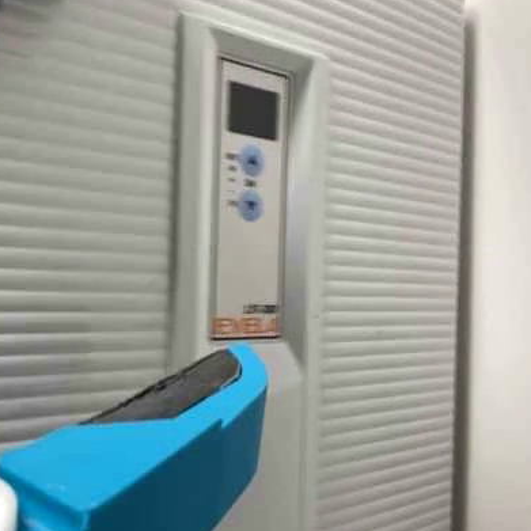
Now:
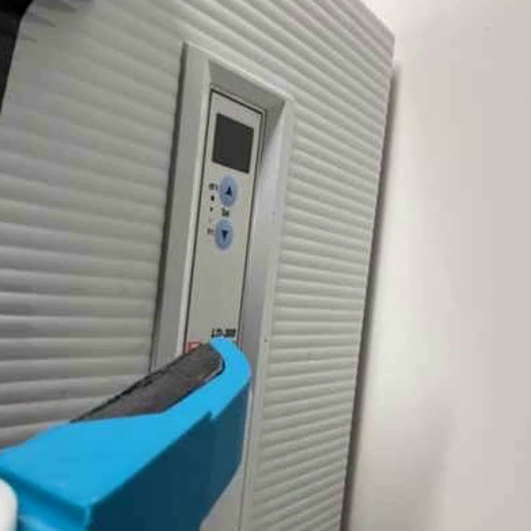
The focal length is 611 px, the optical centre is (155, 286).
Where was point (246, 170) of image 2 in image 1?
[272, 137]
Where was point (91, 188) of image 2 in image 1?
[84, 165]
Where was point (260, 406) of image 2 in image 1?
[315, 392]
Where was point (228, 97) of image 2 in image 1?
[242, 63]
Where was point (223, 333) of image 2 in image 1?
[261, 310]
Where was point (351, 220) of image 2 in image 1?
[420, 182]
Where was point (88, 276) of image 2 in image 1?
[88, 253]
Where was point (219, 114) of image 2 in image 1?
[231, 82]
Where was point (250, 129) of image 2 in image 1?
[274, 94]
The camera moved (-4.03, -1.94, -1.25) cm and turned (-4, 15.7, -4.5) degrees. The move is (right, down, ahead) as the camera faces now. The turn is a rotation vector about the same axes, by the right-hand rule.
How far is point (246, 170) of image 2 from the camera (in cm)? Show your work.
In image 1: (272, 137)
Lens distortion: small
With the camera's turn undone = (272, 137) rotated by (4, -15.7, 4.5) degrees = (117, 97)
Parallax in x = 117 − 246 = -129 px
Pixels from centre = 117 − 155 = -38 px
Depth = (focal length × move right − pixels from centre × move ahead) ÷ parallax = (611 × (-4.03) − (-38) × (-1.25)) ÷ (-129) = (-2462.33 − 47.5) ÷ (-129) = -2509.83 ÷ (-129) = 19.5 cm
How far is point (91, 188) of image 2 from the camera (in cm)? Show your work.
In image 1: (84, 165)
Lens distortion: small
With the camera's turn undone = (84, 165) rotated by (4, -15.7, 4.5) degrees = (-86, 97)
Parallax in x = -86 − 91 = -177 px
Pixels from centre = -86 − 155 = -241 px
Depth = (focal length × move right − pixels from centre × move ahead) ÷ parallax = (611 × (-4.03) − (-241) × (-1.25)) ÷ (-177) = (-2462.33 − 301.25) ÷ (-177) = -2763.58 ÷ (-177) = 15.6 cm
